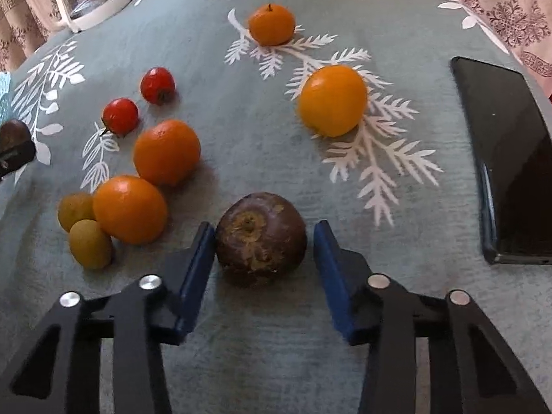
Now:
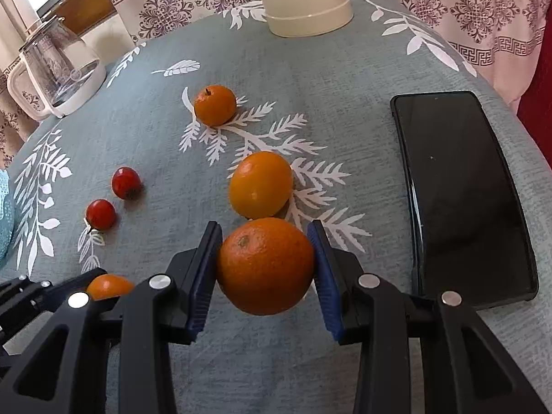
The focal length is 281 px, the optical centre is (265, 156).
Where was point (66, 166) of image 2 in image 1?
[79, 73]
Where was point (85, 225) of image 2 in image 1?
[96, 130]
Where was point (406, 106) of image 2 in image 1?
[466, 67]
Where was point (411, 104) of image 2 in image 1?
[470, 66]
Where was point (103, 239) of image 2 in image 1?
[118, 144]
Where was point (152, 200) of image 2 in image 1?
[187, 107]
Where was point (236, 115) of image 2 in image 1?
[292, 40]
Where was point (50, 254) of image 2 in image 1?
[46, 161]
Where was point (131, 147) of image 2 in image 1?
[162, 57]
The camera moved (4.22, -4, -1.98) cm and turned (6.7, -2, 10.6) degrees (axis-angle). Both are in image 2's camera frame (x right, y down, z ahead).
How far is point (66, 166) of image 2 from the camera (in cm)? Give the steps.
Same point in image 1: (79, 73)
Lens distortion: too large to triangulate
Depth by eye ~ 32.0 cm
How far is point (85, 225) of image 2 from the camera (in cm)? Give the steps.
Same point in image 1: (96, 130)
Lens distortion: too large to triangulate
Depth by eye ~ 22.9 cm
